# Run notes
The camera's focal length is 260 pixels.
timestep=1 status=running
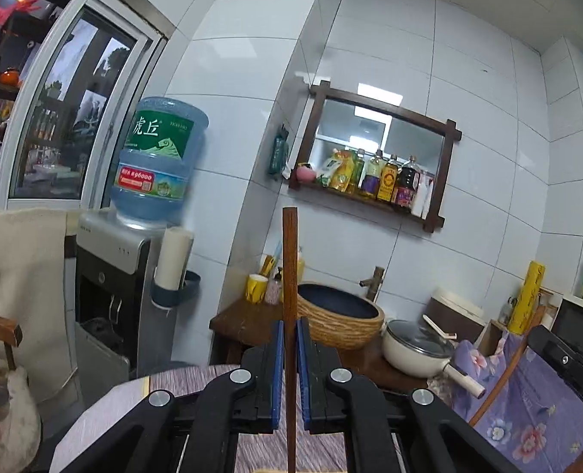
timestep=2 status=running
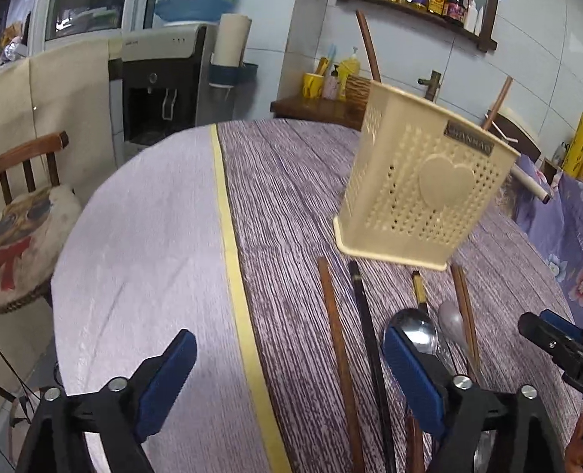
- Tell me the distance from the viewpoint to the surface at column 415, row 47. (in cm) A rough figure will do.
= 86
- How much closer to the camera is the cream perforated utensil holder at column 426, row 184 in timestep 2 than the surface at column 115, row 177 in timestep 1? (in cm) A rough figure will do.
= 49
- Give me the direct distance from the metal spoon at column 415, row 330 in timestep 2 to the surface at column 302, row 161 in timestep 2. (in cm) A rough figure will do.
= 30
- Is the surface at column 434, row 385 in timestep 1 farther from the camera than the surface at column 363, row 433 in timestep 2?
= yes
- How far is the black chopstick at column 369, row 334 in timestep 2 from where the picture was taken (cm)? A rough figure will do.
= 18
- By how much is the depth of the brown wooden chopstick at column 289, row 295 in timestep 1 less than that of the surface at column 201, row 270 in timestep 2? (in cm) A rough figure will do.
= 9
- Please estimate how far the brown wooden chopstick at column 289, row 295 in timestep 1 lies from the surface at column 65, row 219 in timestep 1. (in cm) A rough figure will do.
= 92
